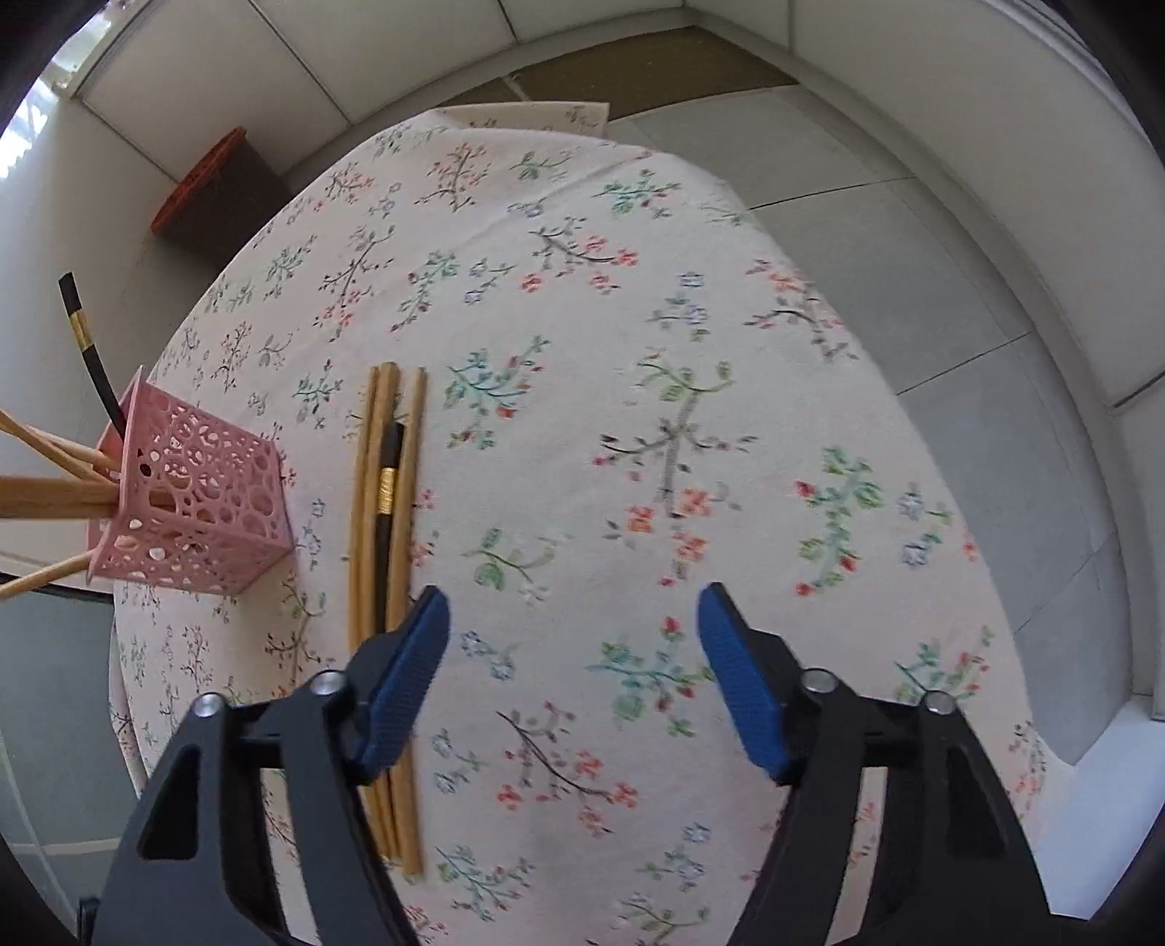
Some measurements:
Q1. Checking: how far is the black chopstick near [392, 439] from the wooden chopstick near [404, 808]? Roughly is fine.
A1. 0.16 meters

